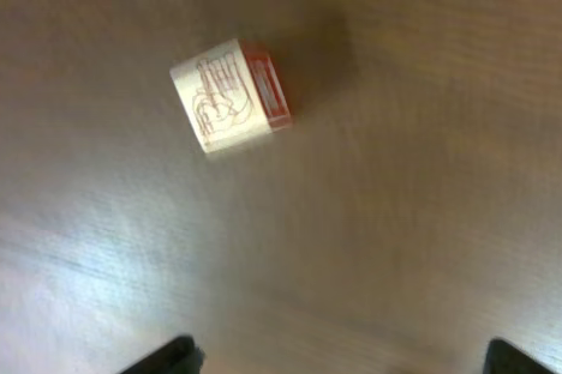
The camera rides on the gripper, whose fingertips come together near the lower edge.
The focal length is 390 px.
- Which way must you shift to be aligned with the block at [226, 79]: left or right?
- Left.
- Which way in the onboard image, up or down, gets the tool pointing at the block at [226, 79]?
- Up.
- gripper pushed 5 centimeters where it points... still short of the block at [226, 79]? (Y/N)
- Y.
